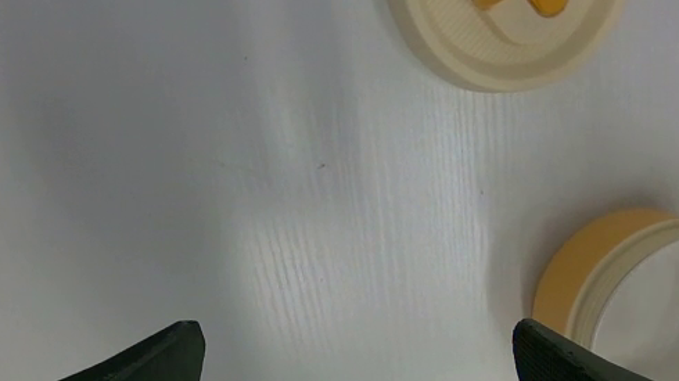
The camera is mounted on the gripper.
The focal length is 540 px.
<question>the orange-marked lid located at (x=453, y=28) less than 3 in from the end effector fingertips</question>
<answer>No.</answer>
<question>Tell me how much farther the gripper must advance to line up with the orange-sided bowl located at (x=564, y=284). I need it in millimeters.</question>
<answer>Approximately 94 mm.</answer>
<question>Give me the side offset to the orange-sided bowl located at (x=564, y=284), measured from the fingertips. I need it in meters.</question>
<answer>Right by 0.111 m.</answer>
